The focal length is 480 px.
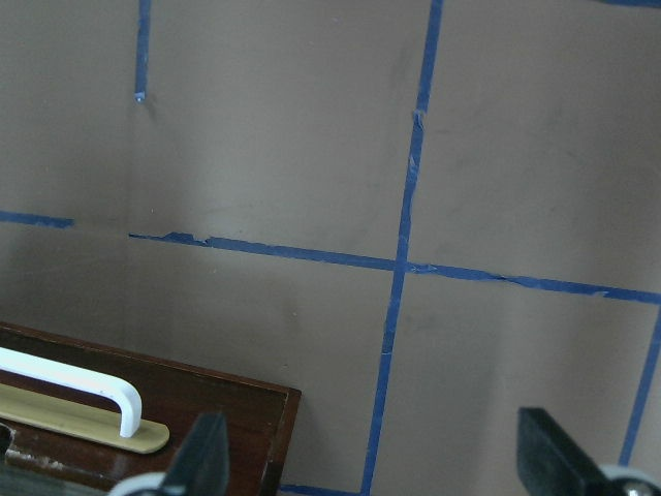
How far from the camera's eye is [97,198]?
434 mm

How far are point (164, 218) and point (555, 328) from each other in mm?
364

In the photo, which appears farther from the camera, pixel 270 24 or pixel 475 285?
pixel 475 285

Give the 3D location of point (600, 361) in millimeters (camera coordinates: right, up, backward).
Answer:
(242, -102, -433)

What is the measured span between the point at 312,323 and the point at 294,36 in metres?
0.249

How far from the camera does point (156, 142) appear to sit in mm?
421

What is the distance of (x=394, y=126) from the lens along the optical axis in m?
0.406

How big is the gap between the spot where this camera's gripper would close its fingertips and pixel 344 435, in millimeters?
325

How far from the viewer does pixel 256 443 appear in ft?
1.161

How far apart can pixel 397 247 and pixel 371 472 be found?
0.224 metres

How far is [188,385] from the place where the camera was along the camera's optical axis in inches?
16.58

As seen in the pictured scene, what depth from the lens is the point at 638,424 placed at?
1.449ft

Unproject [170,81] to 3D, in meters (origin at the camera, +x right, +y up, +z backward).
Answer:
(-0.138, 0.143, -0.411)

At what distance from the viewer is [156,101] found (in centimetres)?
41.5

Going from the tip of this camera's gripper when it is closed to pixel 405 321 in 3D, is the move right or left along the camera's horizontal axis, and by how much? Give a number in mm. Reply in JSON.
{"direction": "right", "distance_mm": 54}

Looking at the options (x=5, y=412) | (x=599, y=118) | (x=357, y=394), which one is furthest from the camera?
(x=357, y=394)

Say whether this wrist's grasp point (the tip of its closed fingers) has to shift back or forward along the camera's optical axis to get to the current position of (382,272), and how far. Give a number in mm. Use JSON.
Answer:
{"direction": "forward", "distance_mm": 270}

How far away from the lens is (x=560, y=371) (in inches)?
17.19

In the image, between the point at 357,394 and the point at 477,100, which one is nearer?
the point at 477,100

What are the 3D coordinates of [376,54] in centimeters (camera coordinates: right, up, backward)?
(3.6, 16.0, -39.7)

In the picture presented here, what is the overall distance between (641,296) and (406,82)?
0.277 metres

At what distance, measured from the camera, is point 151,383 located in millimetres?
412

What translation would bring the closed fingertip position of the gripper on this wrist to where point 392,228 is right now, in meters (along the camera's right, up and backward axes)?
(0.041, 0.074, -0.262)

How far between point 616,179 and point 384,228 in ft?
0.649

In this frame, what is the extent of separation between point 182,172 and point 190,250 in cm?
7.1

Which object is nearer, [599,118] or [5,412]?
[5,412]

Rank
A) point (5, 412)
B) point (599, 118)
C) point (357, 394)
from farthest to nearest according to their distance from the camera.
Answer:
1. point (357, 394)
2. point (599, 118)
3. point (5, 412)
